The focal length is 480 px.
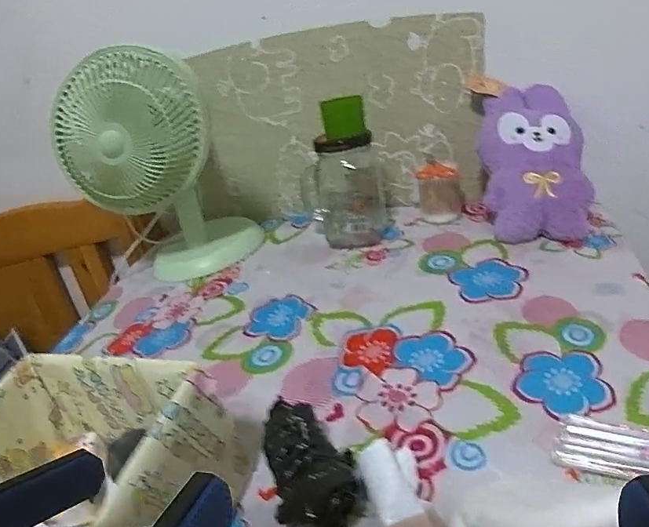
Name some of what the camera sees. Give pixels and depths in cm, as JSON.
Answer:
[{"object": "bench", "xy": [303, 371], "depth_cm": 41.1}, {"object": "rolled white sock", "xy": [401, 504], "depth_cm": 25.0}, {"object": "folded white cloth", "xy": [534, 524], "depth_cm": 17.1}]

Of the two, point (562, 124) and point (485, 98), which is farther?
point (485, 98)

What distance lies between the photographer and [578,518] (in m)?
0.166

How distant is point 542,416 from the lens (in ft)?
0.997

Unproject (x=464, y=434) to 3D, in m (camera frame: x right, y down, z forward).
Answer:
(0.095, 0.117, 0.308)

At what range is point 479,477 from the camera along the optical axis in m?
0.272

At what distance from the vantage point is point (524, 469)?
268 millimetres

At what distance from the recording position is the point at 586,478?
0.247 m

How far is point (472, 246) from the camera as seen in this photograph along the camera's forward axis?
56.0 centimetres

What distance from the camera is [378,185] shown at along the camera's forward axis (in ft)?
1.956

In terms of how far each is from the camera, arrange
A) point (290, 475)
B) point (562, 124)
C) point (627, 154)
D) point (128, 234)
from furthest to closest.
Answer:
point (128, 234) > point (627, 154) > point (562, 124) > point (290, 475)

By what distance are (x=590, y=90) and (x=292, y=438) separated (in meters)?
0.596

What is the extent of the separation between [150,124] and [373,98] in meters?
0.314

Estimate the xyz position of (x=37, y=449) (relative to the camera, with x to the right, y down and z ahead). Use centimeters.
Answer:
(-24.9, 13.8, 33.2)

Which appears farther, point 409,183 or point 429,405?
point 409,183

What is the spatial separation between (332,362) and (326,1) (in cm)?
49.9

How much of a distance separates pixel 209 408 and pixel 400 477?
0.123 metres

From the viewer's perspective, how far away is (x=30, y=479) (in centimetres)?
13.2
